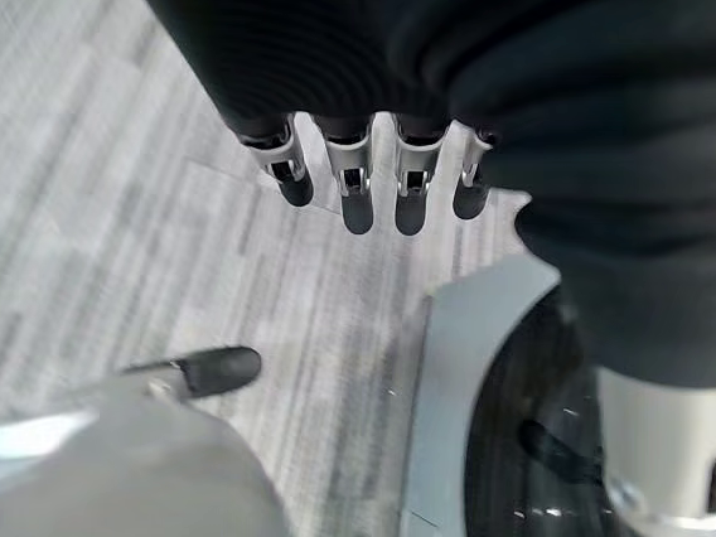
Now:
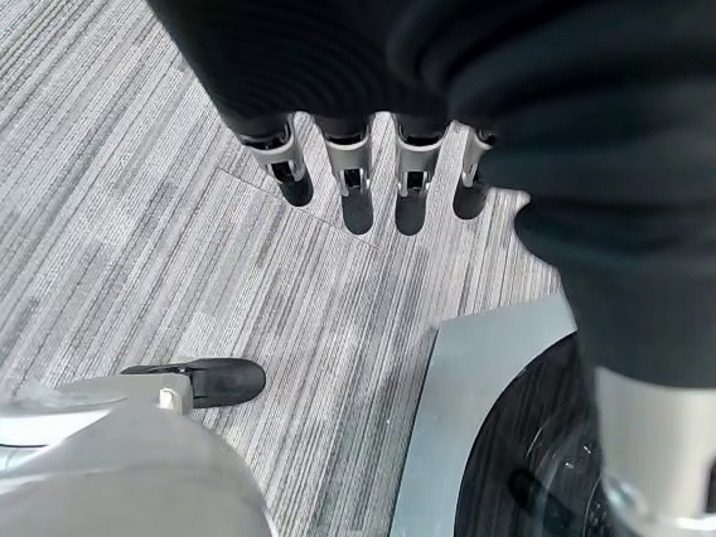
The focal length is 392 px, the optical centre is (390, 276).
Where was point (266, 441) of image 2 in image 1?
[270, 425]
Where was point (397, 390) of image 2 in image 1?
[397, 361]
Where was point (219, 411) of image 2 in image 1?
[219, 400]
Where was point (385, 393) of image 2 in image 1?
[385, 366]
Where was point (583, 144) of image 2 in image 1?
on the gripper
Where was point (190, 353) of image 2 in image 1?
[182, 346]
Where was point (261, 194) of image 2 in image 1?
[234, 181]
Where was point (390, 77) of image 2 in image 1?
on the gripper
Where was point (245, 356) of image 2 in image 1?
[238, 343]
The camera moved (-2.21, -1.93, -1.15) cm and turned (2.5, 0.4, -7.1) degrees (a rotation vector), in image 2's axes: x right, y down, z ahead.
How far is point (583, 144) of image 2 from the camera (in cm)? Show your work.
Same point in image 1: it moves with the camera, so can't triangulate
Depth ≈ 5.6 cm
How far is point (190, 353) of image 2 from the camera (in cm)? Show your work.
Same point in image 1: (182, 346)
Lens distortion: small
Without the rotation = (182, 346) rotated by (-2.5, -0.4, 7.1) degrees = (169, 337)
Disparity in x = 169 - 190 = -21 px
Pixels from centre = 169 - 390 = -221 px
Depth = (focal length * move right - pixels from centre * move ahead) / disparity = (392 * (-2.21) - (-221) * (-1.15)) / (-21) = (-866.32 - 254.15) / (-21) = -1120.47 / (-21) = 53.4 cm
